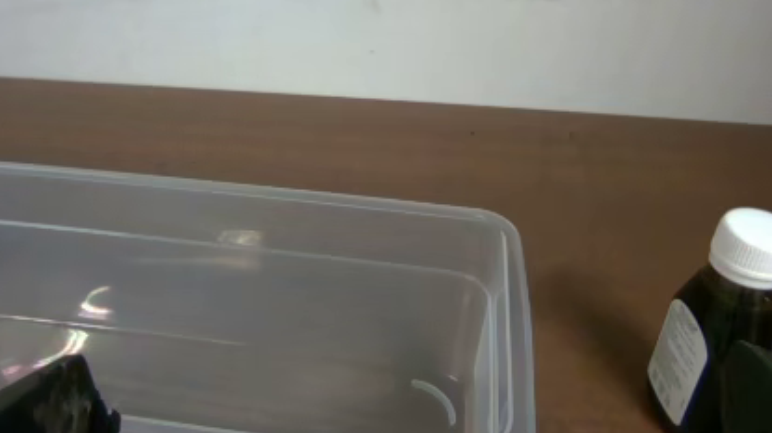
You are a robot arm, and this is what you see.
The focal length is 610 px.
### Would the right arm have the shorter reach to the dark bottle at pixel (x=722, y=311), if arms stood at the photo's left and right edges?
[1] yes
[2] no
[1] yes

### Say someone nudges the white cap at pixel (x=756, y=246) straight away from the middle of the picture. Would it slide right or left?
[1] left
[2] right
[2] right

